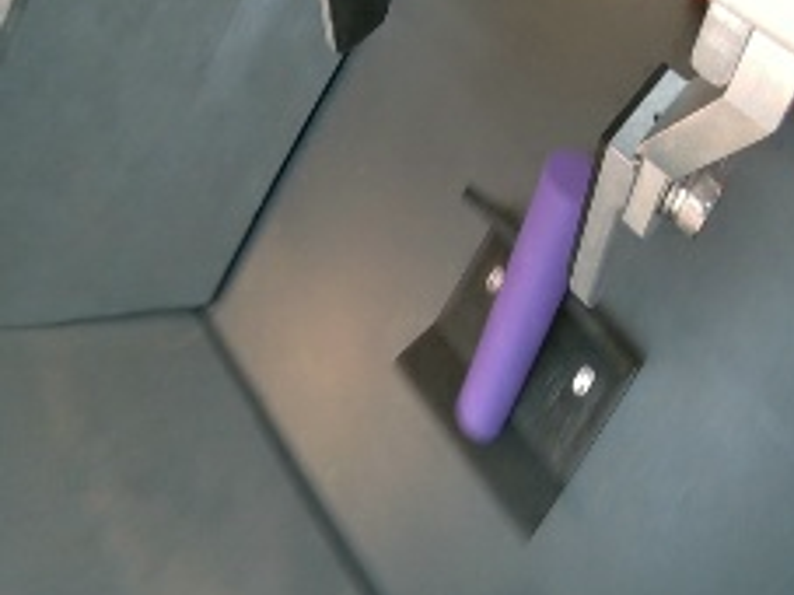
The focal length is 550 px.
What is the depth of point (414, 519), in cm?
39.3
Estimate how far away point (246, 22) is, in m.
0.42
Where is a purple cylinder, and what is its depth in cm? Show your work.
Position in the image: (536, 278)
Edges: (503, 287), (555, 306)
Apparent size = sqrt((555 - 503)^2 + (306 - 287)^2) = 55 px
Physical size ≈ 2.8 cm
Distance from the camera = focal length * physical size / apparent size = 550 * 2.8 / 55 = 28.0 cm
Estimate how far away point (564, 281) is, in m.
0.28
